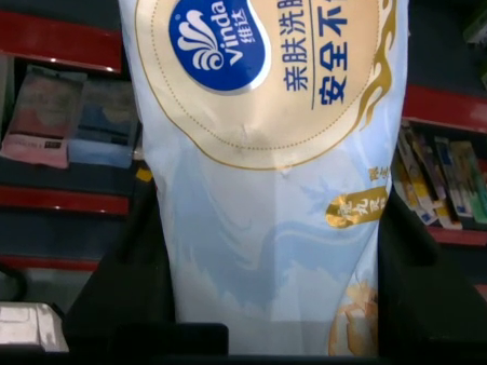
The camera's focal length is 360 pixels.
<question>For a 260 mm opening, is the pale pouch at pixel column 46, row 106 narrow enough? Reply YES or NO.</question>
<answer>YES</answer>
